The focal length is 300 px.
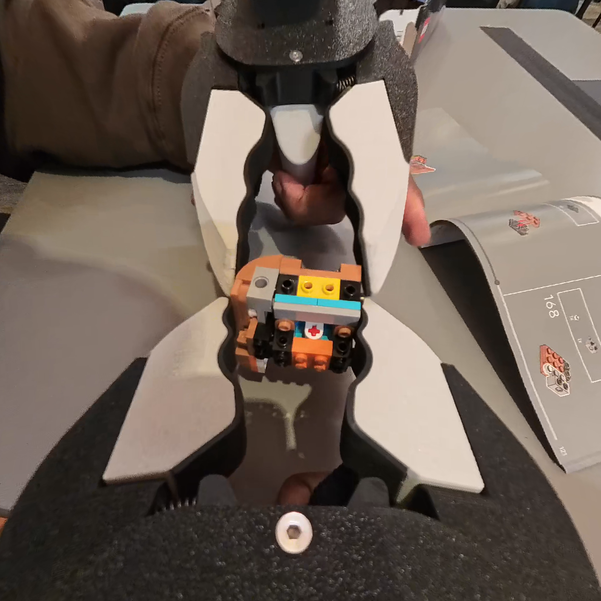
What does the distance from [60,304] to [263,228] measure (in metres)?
0.15

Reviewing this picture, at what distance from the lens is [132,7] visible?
49.7 centimetres

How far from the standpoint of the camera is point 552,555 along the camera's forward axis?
50 millimetres

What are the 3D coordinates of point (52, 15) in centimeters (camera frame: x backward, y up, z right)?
(-21.1, 18.8, -16.5)

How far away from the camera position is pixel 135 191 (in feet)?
0.86

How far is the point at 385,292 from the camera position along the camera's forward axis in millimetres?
216

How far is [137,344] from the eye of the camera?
18.4cm

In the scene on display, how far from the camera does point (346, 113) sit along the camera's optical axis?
0.445ft

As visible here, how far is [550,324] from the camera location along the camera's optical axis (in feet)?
0.59

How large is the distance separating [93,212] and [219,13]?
0.569 feet

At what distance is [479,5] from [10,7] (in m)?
2.29

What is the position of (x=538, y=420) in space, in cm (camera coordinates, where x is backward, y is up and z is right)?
(-17.1, -6.9, 13.4)

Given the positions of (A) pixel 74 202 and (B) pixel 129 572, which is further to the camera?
(A) pixel 74 202

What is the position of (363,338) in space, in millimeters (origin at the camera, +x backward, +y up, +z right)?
(-101, -13, 21)

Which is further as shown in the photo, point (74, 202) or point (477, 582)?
point (74, 202)

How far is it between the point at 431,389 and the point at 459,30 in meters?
0.65

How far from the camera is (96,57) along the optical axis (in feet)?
0.71

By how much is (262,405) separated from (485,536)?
0.13m

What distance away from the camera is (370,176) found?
128 mm

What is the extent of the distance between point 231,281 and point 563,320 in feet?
0.64
